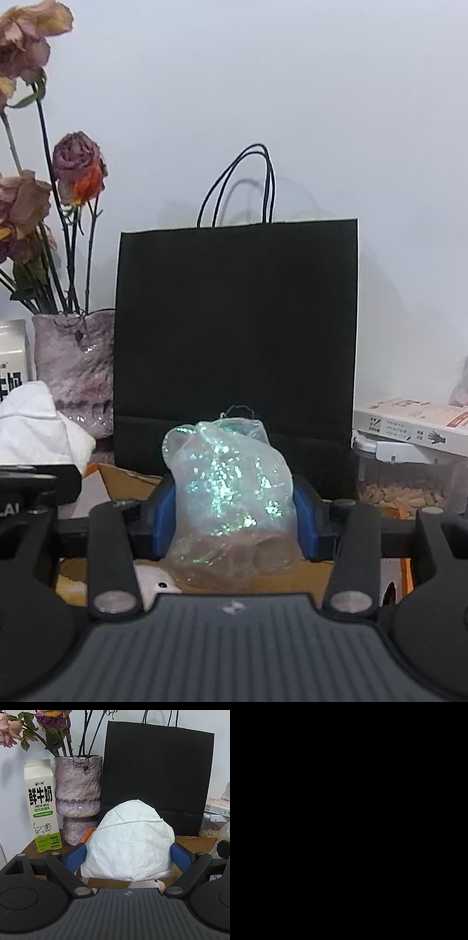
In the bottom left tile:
Camera distance of the wooden table seen at 30,849? Report lengths in mm. Answer: Around 362 mm
Before the grasp: does the white crumpled pouch seen at 130,843 fit within a 30 mm grip aperture? Answer: No
Find which of the white crumpled pouch seen at 130,843 and the black paper bag seen at 157,775 lies farther from the camera. Answer: The black paper bag
